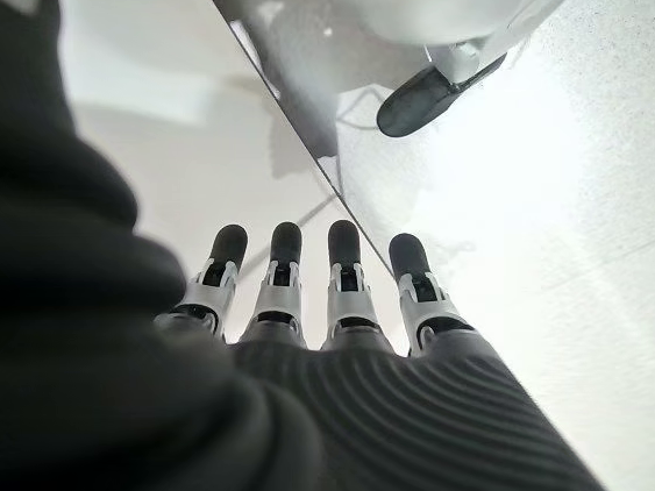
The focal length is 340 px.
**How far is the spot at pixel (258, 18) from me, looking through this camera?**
Roughly 554 mm.

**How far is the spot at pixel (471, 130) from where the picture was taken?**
Roughly 538 mm.

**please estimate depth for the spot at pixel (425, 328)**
Roughly 94 mm.

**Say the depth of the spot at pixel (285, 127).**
Roughly 482 mm.

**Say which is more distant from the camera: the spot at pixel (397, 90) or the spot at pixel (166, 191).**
The spot at pixel (397, 90).

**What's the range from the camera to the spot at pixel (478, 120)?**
Roughly 532 mm.

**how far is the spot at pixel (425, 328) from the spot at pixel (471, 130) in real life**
Roughly 517 mm.

